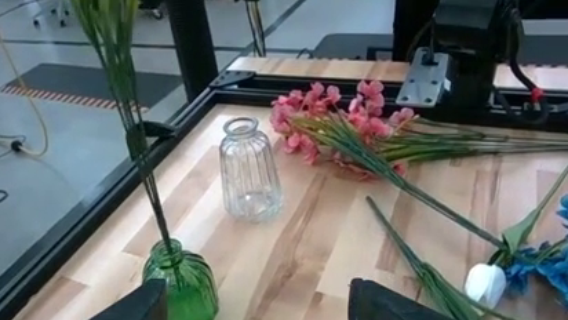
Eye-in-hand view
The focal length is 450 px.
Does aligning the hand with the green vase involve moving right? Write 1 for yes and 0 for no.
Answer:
0
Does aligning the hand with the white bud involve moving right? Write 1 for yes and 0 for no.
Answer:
1
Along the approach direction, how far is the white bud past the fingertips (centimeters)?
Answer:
That'd be 22.5 cm.
